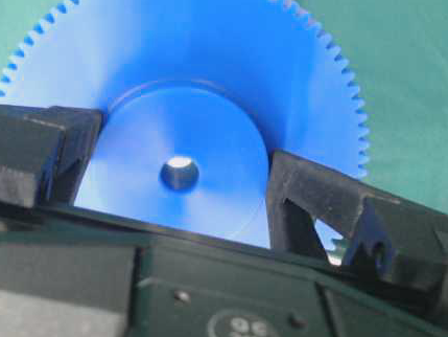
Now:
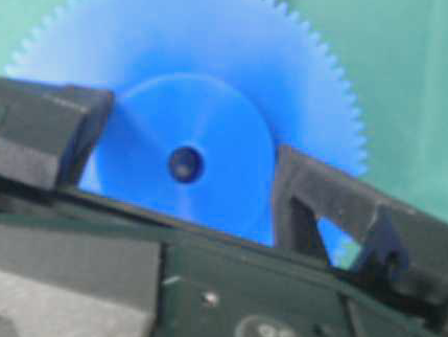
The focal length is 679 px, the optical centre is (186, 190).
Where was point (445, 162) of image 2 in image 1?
out of view
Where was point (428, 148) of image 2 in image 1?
[444, 97]
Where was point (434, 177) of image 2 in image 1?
out of view
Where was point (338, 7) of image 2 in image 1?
out of view
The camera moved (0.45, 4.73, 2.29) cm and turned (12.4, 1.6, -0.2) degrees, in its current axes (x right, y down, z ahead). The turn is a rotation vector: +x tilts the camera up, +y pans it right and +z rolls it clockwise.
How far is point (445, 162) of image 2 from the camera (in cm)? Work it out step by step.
Match in image 1: out of view, so can't triangulate
Depth by eye: about 31.7 cm
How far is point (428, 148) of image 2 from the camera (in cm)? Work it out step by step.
Match in image 1: (444, 97)
Lens distortion: small
With the camera's turn undone = (444, 97) rotated by (-12.4, -1.6, 0.2) degrees = (421, 246)
Parallax in y = 246 - 148 = 98 px
Pixels from centre = 246 - 190 = 56 px
Depth = (focal length * move down - pixels from centre * move ahead) / parallax = (679 * 4.73 - 56 * 2.29) / 98 = (3211.67 - 128.24) / 98 = 3083.43 / 98 = 31.5 cm
